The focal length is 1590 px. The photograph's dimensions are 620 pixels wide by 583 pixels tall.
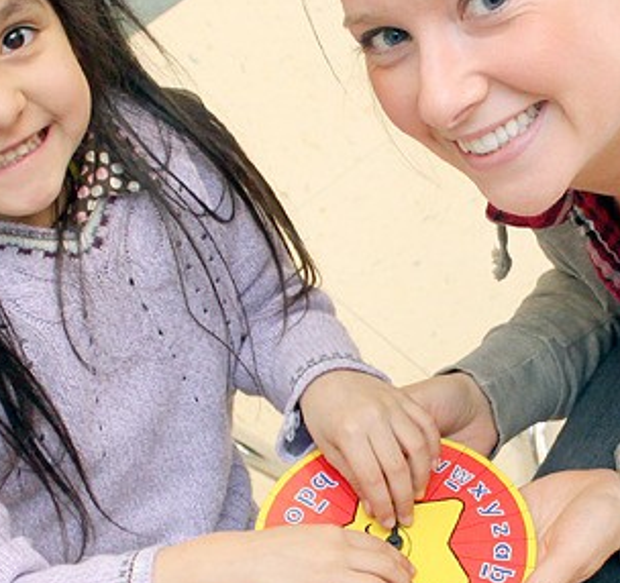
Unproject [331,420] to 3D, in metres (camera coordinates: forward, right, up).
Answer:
(1.28, 0.02, -0.10)

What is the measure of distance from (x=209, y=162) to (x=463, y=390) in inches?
11.8

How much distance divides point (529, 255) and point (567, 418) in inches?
28.4

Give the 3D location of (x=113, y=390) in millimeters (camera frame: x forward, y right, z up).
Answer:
(1310, -161, -81)

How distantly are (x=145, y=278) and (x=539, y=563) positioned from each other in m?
0.40

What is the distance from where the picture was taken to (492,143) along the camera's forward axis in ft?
3.57

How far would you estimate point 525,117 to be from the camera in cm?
108

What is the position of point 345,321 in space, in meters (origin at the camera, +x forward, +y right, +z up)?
(2.14, 0.05, -0.04)

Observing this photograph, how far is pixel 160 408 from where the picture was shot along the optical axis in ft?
4.38

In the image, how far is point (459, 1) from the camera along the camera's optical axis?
1.02 meters

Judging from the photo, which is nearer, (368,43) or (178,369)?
(368,43)

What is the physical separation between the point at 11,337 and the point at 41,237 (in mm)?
85

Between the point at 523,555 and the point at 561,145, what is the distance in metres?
0.29

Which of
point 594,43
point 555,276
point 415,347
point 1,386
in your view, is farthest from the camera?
point 415,347

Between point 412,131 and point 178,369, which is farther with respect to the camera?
point 178,369

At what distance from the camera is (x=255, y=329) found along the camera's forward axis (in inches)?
55.8

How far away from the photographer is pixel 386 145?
2287 millimetres

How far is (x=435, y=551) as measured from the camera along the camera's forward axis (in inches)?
44.9

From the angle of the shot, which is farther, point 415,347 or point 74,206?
point 415,347

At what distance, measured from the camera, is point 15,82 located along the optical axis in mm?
1185

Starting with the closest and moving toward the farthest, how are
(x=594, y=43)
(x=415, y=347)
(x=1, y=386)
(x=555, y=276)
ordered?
(x=594, y=43) < (x=1, y=386) < (x=555, y=276) < (x=415, y=347)

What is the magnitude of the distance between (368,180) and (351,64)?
0.18 m

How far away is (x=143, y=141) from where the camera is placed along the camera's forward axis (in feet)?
4.40
